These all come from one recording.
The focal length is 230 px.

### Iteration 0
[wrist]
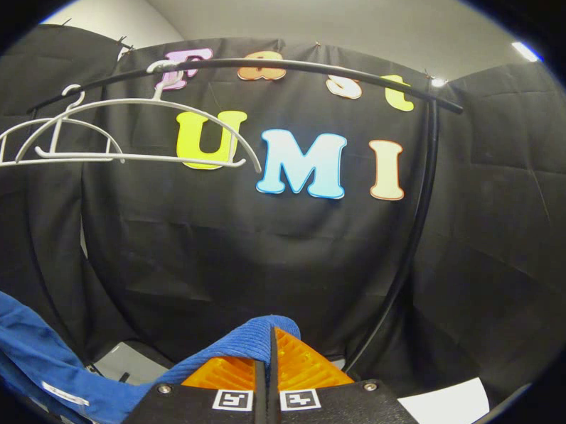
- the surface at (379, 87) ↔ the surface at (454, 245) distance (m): 0.890
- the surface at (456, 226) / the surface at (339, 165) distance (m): 0.559
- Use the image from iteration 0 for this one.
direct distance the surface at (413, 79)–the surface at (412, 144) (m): 0.496

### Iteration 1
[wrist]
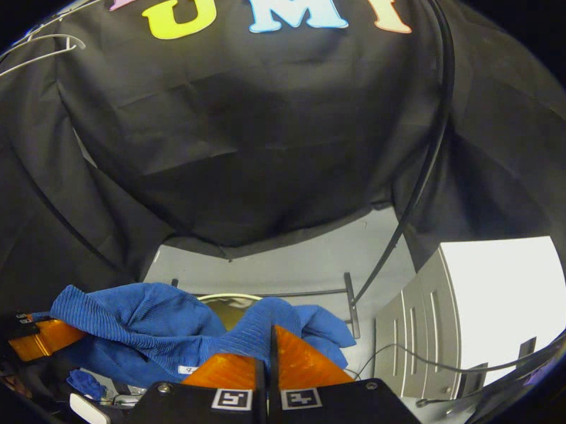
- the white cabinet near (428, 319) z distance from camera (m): 0.362
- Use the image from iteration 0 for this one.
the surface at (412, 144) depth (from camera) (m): 0.906
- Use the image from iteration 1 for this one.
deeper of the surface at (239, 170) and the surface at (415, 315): surface at (239, 170)
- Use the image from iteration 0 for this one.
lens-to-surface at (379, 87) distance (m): 0.900
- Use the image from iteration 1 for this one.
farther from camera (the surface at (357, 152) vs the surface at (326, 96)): surface at (357, 152)
